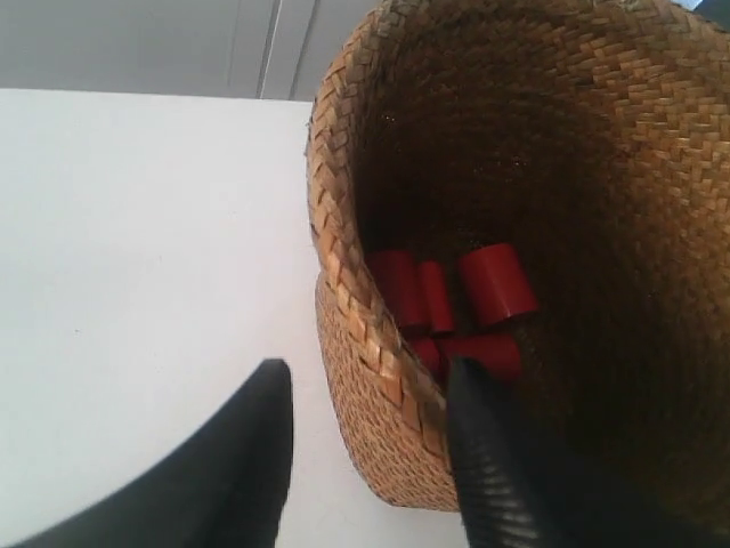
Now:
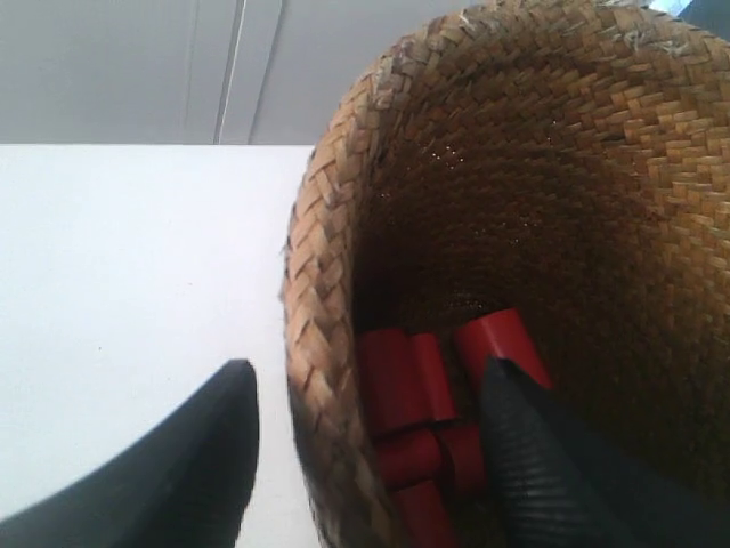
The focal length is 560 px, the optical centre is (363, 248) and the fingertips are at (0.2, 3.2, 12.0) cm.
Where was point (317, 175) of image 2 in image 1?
[332, 76]
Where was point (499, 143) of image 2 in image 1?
[487, 84]
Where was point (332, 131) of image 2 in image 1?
[344, 49]
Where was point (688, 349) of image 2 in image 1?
[652, 270]
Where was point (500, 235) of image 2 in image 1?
[495, 174]
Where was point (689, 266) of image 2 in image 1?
[652, 197]
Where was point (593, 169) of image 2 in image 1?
[570, 111]
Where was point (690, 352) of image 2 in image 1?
[653, 272]
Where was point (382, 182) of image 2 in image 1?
[386, 102]
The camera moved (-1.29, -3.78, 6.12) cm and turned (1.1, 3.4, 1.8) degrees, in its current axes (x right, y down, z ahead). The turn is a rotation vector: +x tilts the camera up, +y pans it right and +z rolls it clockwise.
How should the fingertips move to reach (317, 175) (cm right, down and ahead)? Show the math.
Match in image 1: (332, 76)
Lens distortion: small
Corrected for the turn = (332, 76) rotated by (-1.1, -3.4, -1.8) degrees = (294, 88)
Disparity in y = 88 - 175 = -87 px
Pixels from centre = 88 - 248 = -160 px
Depth = (focal length * move down - pixels from centre * move ahead) / disparity = (560 * (-3.78) - (-160) * 6.12) / (-87) = (-2116.8 - (-979.2)) / (-87) = -1137.6 / (-87) = 13.1 cm
Right of the camera = (x - centre x) * depth / focal length = (317 - 363) * 13.1 / 560 = -1.1 cm
Down from the camera = (y - centre y) * depth / focal length = (175 - 248) * 13.1 / 560 = -1.7 cm
Offset = (right, down, depth) - fingertips = (-1.1, -1.7, 13.1) - (0.2, 3.2, 12.0) = (-1.3, -4.9, 1.1) cm
Between the fingers? no
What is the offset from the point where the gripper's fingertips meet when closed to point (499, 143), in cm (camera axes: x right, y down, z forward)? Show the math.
Match in image 1: (487, 84)
Lens distortion: small
Corrected for the turn = (487, 84) rotated by (-1.1, -3.4, -1.8) degrees = (447, 94)
Disparity in x = 447 - 499 = -52 px
Pixels from centre = 447 - 363 = 84 px
Depth = (focal length * move right - pixels from centre * move ahead) / disparity = (560 * (-1.29) - 84 * 6.12) / (-52) = (-722.4 - 514.08) / (-52) = -1236.48 / (-52) = 23.8 cm
Right of the camera = (x - centre x) * depth / focal length = (499 - 363) * 23.8 / 560 = 5.8 cm
Down from the camera = (y - centre y) * depth / focal length = (143 - 248) * 23.8 / 560 = -4.5 cm
Offset = (right, down, depth) - fingertips = (5.8, -4.5, 23.8) - (0.2, 3.2, 12.0) = (5.6, -7.7, 11.8) cm
Between the fingers? no
